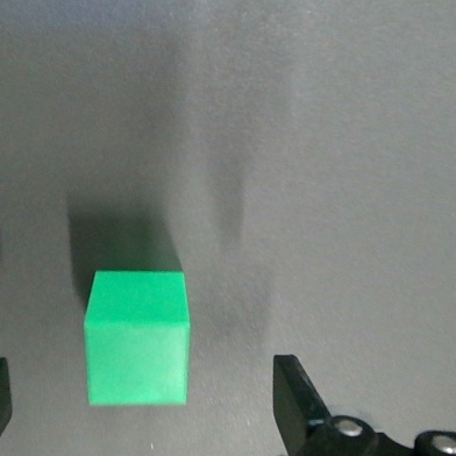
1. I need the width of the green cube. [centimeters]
3.5 cm
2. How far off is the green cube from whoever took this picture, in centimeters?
15.0 cm
